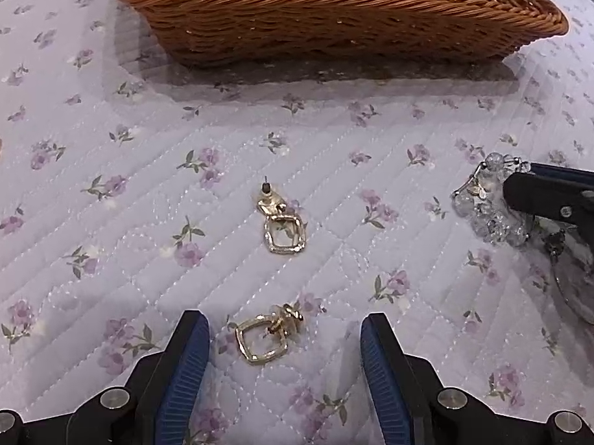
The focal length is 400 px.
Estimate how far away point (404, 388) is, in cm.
8.2
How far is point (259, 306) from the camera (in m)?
0.128
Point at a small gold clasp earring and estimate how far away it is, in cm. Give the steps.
Pixel: (283, 322)
Endpoints: (238, 349), (302, 321)
Span in the image = sqrt((302 - 238)^2 + (349 - 321)^2) = 70 px
Real span: about 2.3 cm
Depth = focal length * real span / span in the image = 400 * 2.3 / 70 = 13.1 cm
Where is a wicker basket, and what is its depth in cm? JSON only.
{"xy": [489, 12], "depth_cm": 17.7}
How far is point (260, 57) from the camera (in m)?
0.202
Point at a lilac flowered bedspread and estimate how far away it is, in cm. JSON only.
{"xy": [10, 197], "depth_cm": 13.0}
